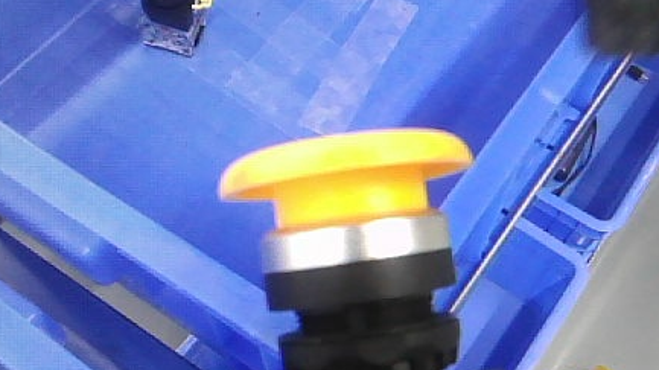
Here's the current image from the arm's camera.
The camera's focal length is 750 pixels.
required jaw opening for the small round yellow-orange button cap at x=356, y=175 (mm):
12
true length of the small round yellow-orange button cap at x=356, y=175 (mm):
40
